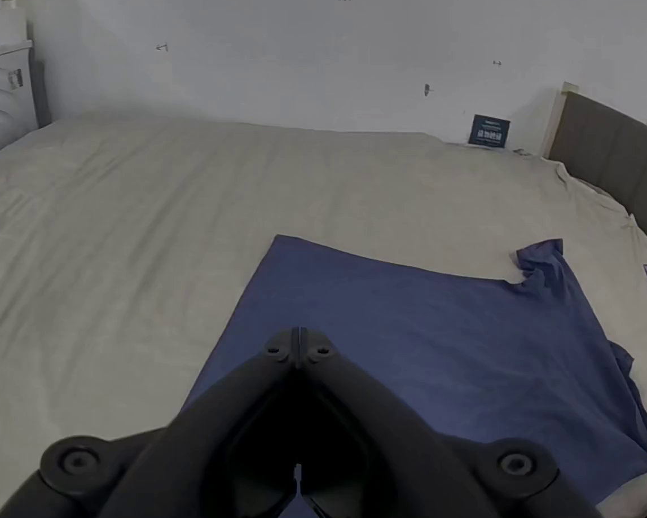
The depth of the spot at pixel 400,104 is 104 cm.
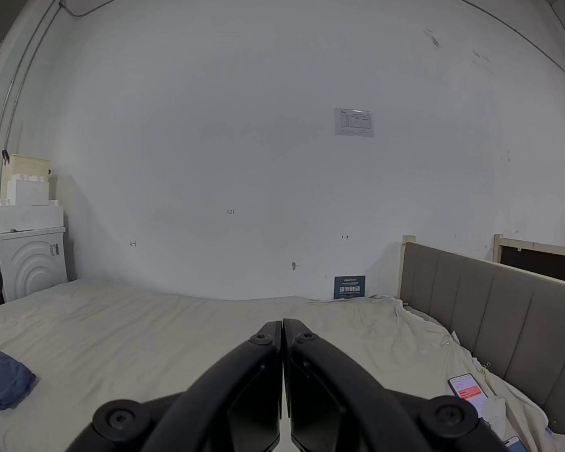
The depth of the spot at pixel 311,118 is 118 cm.
